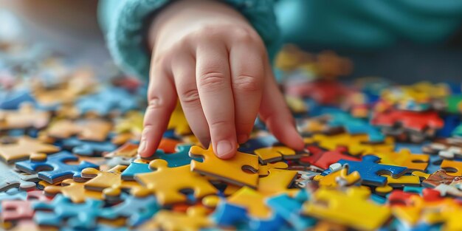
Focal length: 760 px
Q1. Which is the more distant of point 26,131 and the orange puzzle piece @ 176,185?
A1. Checking point 26,131 against the orange puzzle piece @ 176,185, the farther from the camera turns out to be point 26,131.

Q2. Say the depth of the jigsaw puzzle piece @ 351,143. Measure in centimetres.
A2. The camera is separated from the jigsaw puzzle piece @ 351,143 by 37.6 cm.

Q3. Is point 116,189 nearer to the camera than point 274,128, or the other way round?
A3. Of point 274,128 and point 116,189, the one in front from the camera's view is point 116,189.

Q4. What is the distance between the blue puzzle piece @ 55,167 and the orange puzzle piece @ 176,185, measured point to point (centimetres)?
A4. The Euclidean distance from the blue puzzle piece @ 55,167 to the orange puzzle piece @ 176,185 measures 6.7 cm.

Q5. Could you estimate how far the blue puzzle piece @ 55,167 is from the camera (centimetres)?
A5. Along the camera's viewing axis, the blue puzzle piece @ 55,167 is 34.3 cm out.

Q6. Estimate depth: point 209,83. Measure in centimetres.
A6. Looking through the camera, point 209,83 is about 33.9 cm away.

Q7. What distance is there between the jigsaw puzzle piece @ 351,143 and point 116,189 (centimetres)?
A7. Measured point to point, the jigsaw puzzle piece @ 351,143 and point 116,189 are 12.6 cm apart.

